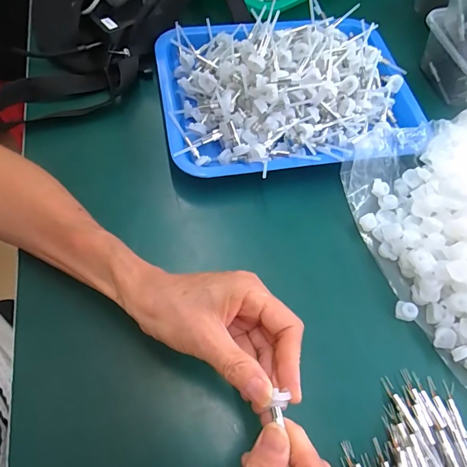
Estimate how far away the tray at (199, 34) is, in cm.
42.2
